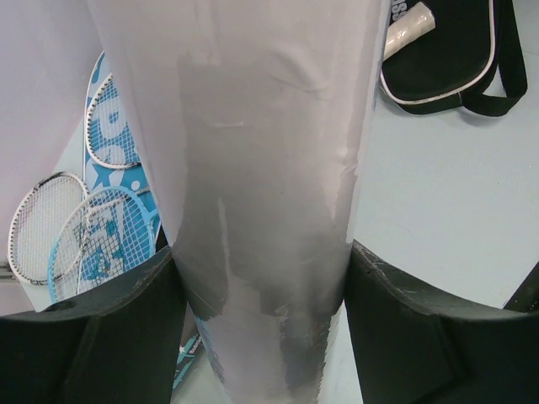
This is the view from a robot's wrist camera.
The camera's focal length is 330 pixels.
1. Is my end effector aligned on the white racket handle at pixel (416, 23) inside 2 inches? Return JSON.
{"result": false}
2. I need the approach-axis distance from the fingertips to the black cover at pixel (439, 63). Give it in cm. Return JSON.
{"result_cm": 23.4}
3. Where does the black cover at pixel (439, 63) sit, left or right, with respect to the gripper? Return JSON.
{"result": "right"}
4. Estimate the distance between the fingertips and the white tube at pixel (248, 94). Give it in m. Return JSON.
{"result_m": 0.092}
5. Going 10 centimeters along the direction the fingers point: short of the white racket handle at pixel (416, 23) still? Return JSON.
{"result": true}
